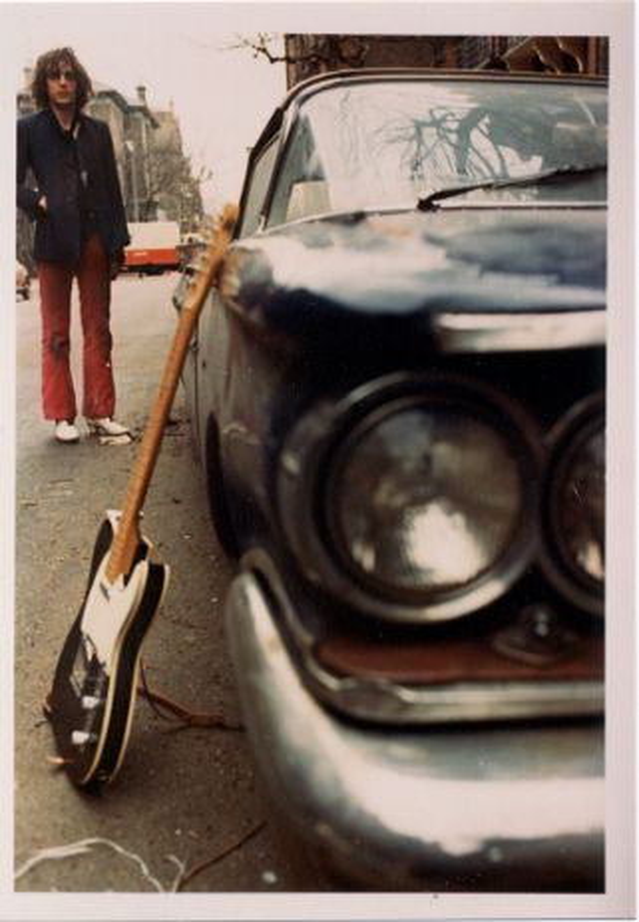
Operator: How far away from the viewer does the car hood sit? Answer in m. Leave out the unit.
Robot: 4.47
